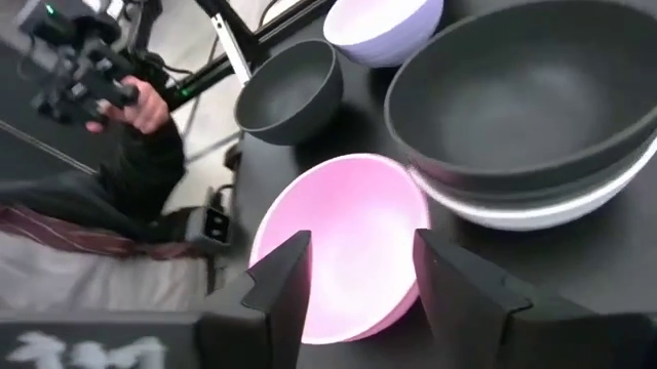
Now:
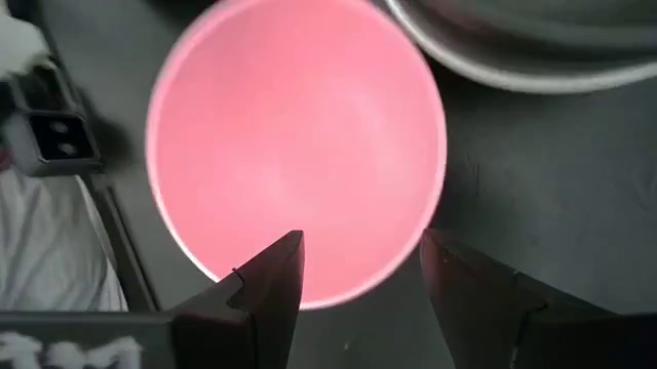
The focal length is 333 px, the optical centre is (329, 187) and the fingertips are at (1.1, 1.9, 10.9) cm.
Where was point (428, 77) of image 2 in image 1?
[422, 204]
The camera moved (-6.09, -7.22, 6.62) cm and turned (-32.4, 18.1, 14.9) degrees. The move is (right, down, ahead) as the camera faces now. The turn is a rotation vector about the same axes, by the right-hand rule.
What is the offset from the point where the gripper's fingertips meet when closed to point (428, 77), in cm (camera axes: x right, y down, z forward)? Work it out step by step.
In image 1: (422, 204)
Lens distortion: small
Corrected for the turn = (422, 204) rotated by (32.4, -18.1, -14.9) degrees = (293, -12)
Parallax in x = 293 - 428 = -135 px
Pixels from centre = 293 - 329 = -36 px
Depth = (focal length * move right - pixels from centre * move ahead) / parallax = (333 * (-6.09) - (-36) * 6.62) / (-135) = (-2027.97 - (-238.32)) / (-135) = -1789.65 / (-135) = 13.3 cm
Right of the camera = (x - centre x) * depth / focal length = (428 - 329) * 13.3 / 333 = 4.0 cm
Down from the camera = (y - centre y) * depth / focal length = (77 - 187) * 13.3 / 333 = -4.4 cm
Offset = (right, down, depth) - fingertips = (4.0, -4.4, 13.3) - (1.1, 1.9, 10.9) = (2.9, -6.3, 2.4) cm
Between the fingers? no
